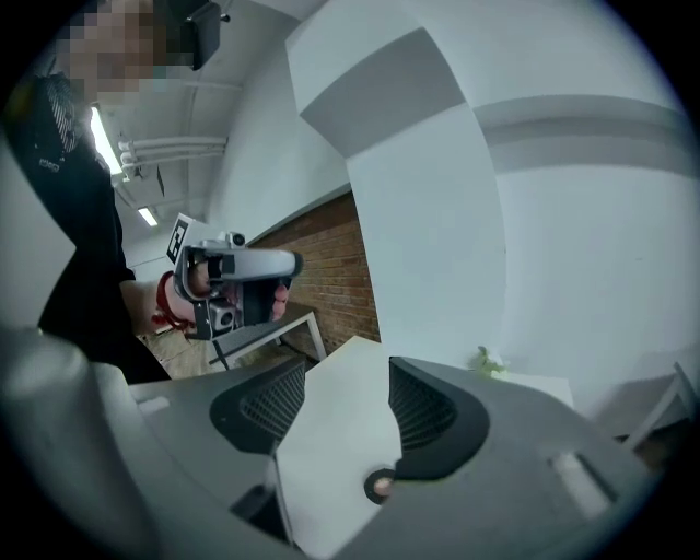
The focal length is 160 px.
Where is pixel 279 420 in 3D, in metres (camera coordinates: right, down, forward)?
(-0.036, 0.076, 0.068)

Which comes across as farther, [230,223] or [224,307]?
[230,223]

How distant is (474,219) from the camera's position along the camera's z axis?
0.320 metres

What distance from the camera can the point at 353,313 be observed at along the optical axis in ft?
3.276

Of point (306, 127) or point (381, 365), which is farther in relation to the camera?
point (306, 127)

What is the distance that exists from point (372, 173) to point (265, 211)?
3.091 feet

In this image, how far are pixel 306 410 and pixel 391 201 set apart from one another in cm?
67.2

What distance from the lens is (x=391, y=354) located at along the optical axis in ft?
1.923

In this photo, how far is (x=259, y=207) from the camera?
1133mm

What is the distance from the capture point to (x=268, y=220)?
3.578ft

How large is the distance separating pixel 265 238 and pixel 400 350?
154.5 centimetres

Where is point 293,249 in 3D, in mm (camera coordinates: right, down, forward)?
(-421, -214, 1236)

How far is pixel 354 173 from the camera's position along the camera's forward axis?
0.495 meters

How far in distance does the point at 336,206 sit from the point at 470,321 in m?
0.771

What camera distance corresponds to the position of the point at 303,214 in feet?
3.334

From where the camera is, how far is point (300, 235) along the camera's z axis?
1117 millimetres

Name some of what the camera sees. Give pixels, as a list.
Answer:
- tape (378, 483)

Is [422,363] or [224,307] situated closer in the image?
[422,363]
